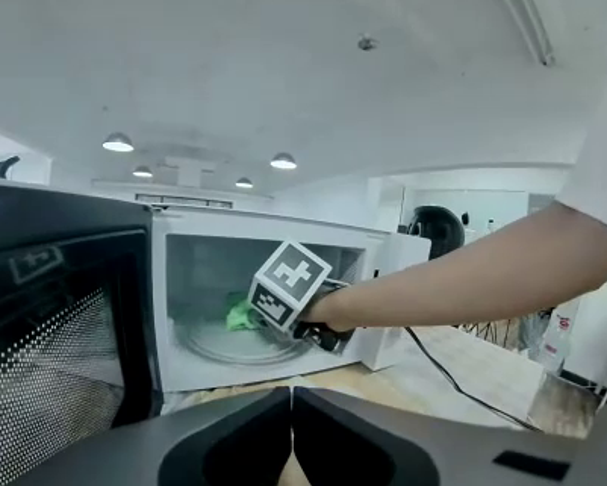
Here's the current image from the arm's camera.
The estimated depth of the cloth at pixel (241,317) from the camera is 38 cm.
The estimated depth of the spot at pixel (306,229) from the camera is 31 cm.
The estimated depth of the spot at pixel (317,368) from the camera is 35 cm.
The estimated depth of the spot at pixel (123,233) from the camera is 15 cm.
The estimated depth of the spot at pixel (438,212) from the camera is 82 cm.
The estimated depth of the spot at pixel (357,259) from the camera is 39 cm.
